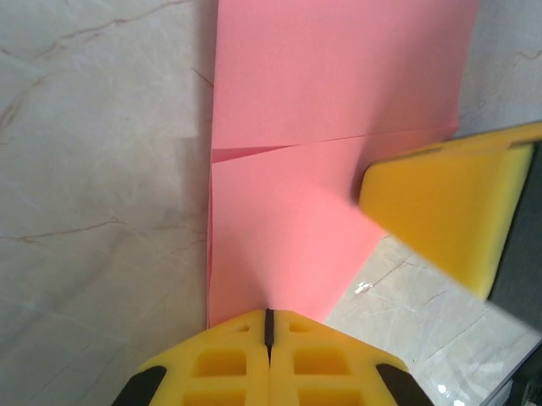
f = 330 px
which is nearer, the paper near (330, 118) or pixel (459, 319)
The paper near (330, 118).

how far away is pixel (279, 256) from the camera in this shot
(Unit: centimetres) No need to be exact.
9 centimetres.

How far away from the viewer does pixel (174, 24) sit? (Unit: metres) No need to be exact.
0.06 metres.

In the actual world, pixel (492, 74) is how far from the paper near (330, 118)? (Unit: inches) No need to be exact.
3 inches.

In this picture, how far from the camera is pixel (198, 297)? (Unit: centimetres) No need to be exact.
8 centimetres.

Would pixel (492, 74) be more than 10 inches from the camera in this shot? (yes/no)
No.

